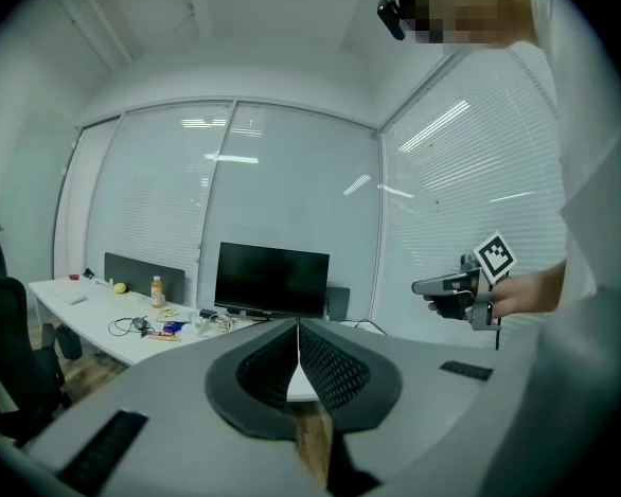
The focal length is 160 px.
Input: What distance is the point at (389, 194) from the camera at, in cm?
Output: The camera is 112.6 cm from the point at (389, 194).
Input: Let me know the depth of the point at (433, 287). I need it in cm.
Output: About 25.7 cm.
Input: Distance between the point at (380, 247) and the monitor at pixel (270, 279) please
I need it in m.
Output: About 0.843 m, straight-line.
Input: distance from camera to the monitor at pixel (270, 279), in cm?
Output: About 84.0 cm from the camera.
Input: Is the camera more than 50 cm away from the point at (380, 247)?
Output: Yep
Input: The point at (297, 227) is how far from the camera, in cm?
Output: The depth is 105.1 cm.
